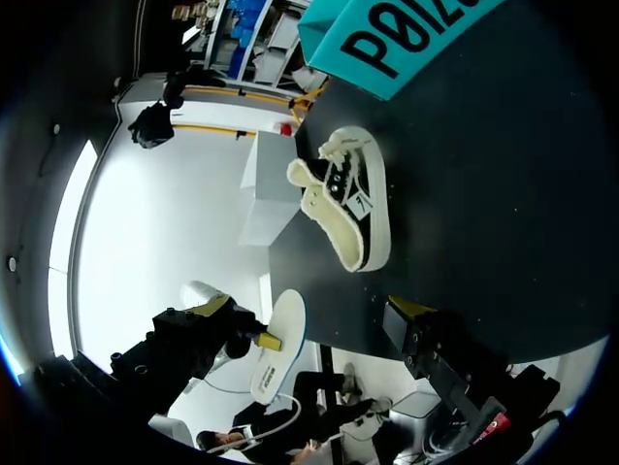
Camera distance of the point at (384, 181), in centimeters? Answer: 29.9 cm.
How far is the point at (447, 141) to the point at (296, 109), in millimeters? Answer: 2309 mm.
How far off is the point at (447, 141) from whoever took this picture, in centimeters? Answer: 19.5 cm.
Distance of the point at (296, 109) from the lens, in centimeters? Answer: 206.8 cm.
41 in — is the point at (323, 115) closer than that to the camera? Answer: Yes.
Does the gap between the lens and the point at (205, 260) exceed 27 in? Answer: Yes.
